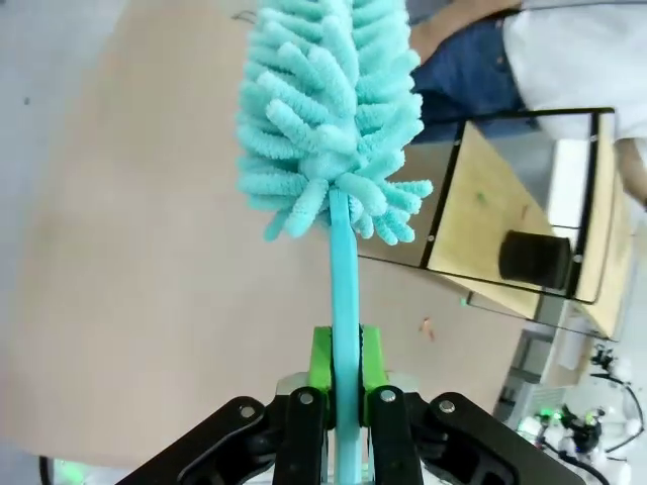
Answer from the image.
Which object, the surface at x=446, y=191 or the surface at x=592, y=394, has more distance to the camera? The surface at x=592, y=394 is deeper.
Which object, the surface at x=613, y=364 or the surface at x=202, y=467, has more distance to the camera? The surface at x=613, y=364 is deeper.
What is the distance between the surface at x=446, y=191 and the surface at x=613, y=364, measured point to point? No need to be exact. It comes to 2.39 m.
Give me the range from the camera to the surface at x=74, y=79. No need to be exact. Close to 0.30 m.
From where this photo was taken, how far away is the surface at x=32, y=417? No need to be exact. The camera is 0.30 m from the surface at x=32, y=417.
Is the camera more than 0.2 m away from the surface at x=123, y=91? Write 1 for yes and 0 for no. 1
